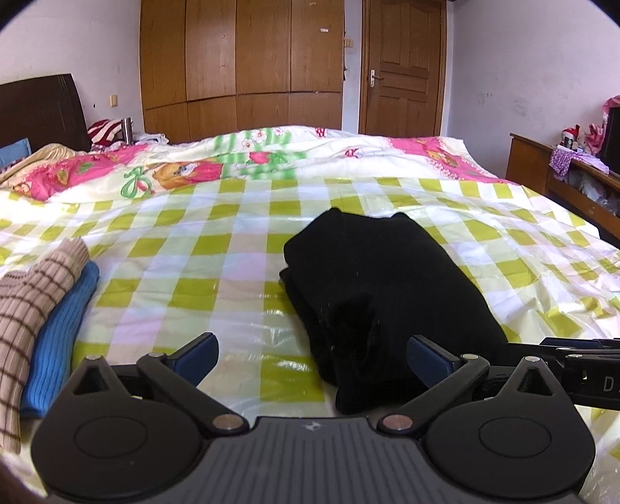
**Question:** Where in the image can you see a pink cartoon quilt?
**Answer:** 194,171

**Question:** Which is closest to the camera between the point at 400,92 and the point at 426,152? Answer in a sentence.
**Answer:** Of the point at 400,92 and the point at 426,152, nearest the camera position is the point at 426,152.

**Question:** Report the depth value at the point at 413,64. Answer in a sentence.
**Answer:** The distance from the camera to the point at 413,64 comes out to 226.6 cm.

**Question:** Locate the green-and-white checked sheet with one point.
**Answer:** 202,287

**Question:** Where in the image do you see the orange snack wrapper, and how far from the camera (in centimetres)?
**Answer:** I don't see an orange snack wrapper.

